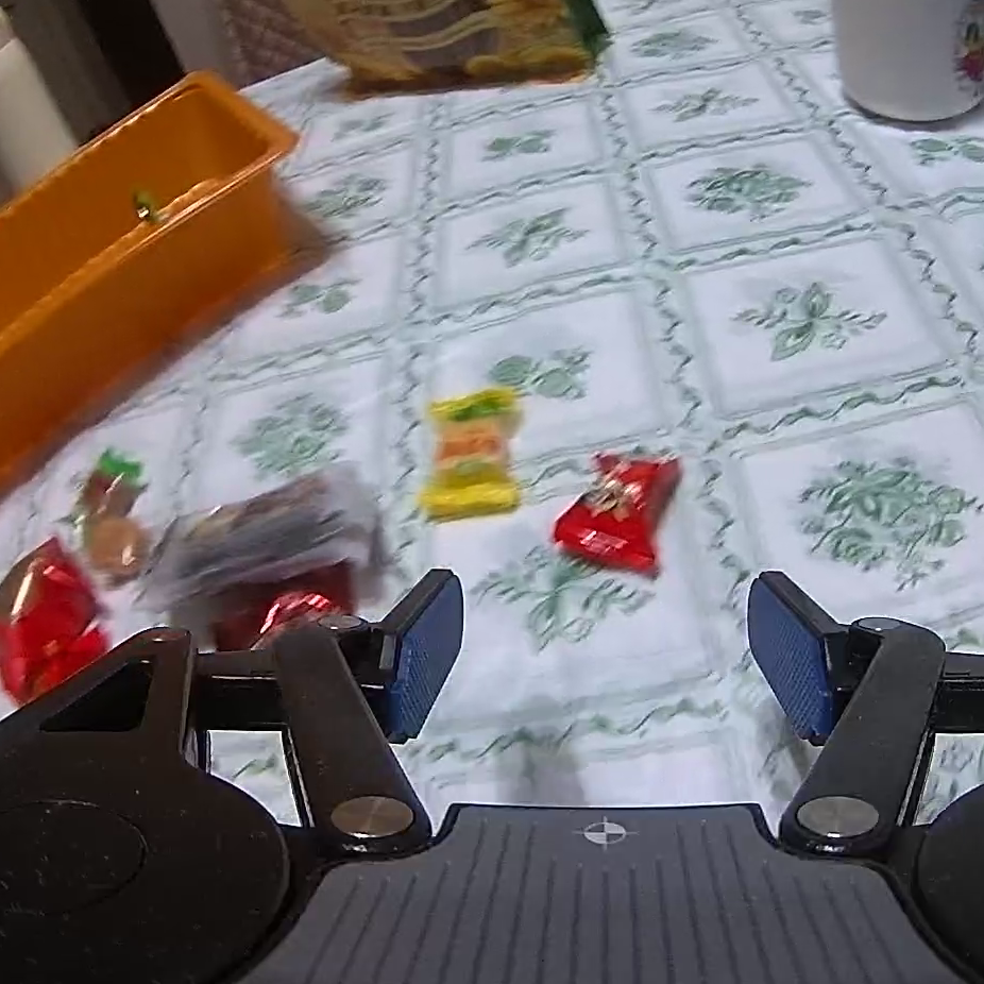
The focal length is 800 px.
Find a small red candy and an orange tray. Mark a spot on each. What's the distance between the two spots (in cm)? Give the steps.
Small red candy: at (608, 527), depth ≈ 22.9 cm
Orange tray: at (48, 355), depth ≈ 30.7 cm
Offset across the image ≈ 26.9 cm
Depth offset = 30.7 - 22.9 = 7.8 cm
Straight-line distance = √(offset across the image² + depth offset²) = √(26.9² + 7.8²) = 28.0 cm
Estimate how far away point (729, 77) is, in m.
0.42
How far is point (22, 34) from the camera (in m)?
2.17
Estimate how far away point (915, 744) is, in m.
0.07
